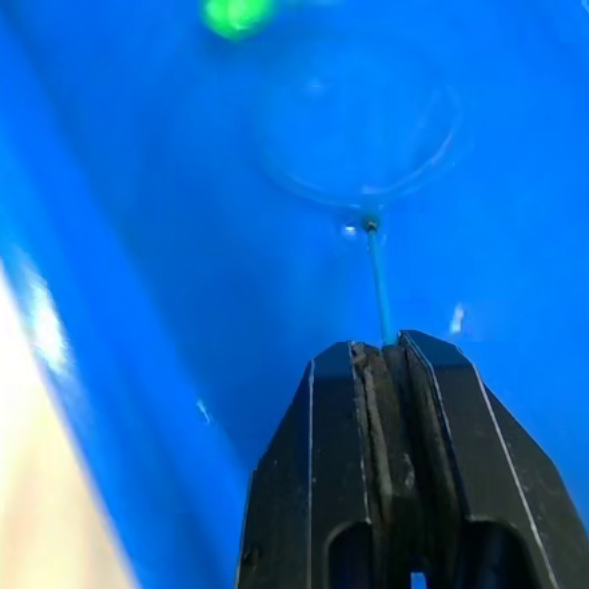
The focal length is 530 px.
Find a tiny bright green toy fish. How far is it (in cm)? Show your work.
Pixel: (229, 26)
Endpoints: (203, 20), (267, 20)
Size in pixels = 267 − 203 = 64 px
Physical size ≈ 2.0 cm
Depth = focal length × physical size ÷ size in pixels = 530 × 2.0 ÷ 64 = 16.6 cm
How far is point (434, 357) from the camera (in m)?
0.08
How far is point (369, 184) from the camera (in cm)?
15.8
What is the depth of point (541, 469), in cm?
6.1
